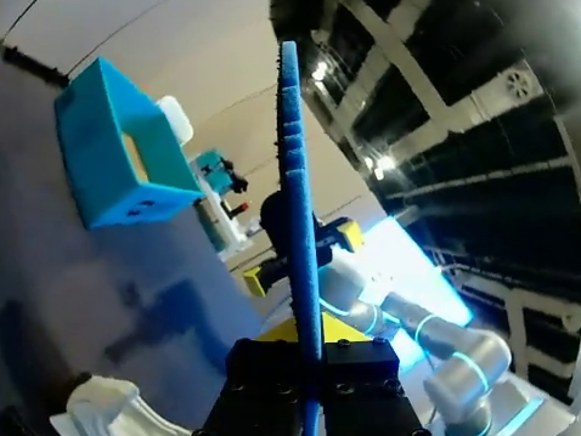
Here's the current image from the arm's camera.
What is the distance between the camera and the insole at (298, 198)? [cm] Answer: 7.1
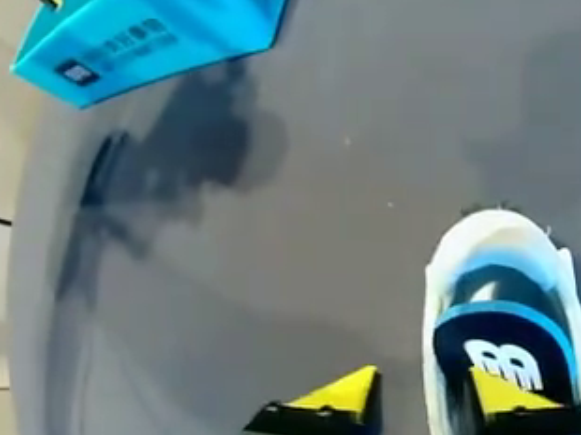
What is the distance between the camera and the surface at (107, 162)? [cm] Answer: 45.3
